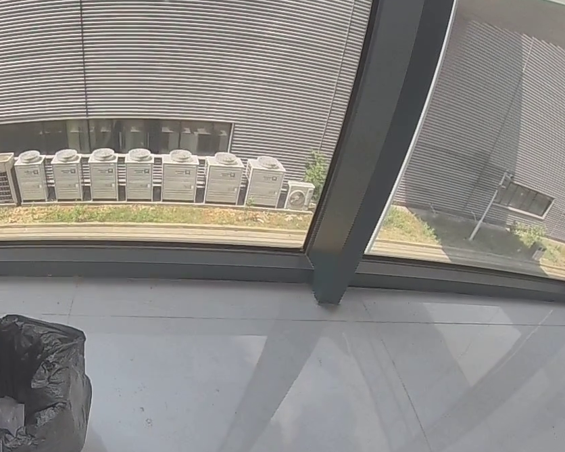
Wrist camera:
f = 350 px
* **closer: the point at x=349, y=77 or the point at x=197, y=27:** point at x=197, y=27
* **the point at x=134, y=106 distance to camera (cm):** 74.5
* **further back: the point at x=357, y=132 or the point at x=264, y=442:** point at x=357, y=132
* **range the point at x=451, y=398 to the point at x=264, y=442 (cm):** 52.9
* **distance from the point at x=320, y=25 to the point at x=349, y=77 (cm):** 13.4
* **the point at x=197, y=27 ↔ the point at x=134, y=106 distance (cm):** 21.7
